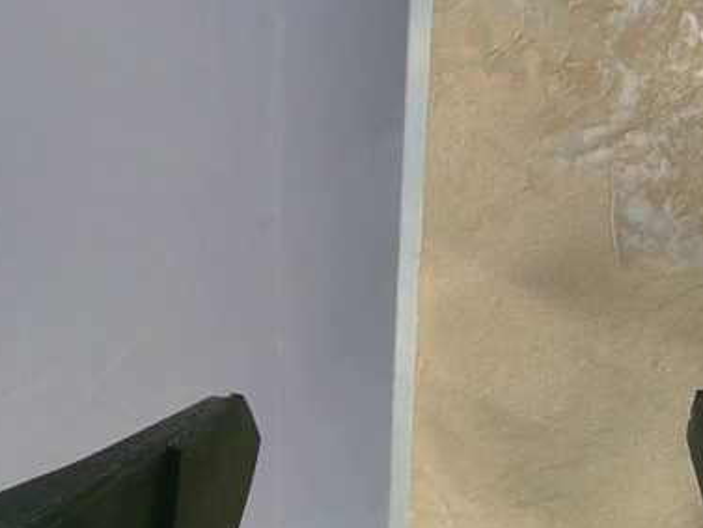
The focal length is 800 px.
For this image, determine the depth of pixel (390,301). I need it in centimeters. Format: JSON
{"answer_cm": 25.1}
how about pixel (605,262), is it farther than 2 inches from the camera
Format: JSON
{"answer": true}
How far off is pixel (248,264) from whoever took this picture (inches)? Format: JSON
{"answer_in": 8.8}
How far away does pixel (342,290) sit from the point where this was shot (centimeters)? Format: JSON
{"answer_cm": 24.4}
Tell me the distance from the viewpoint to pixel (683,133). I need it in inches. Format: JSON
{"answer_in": 5.3}
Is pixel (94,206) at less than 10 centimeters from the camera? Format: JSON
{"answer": false}
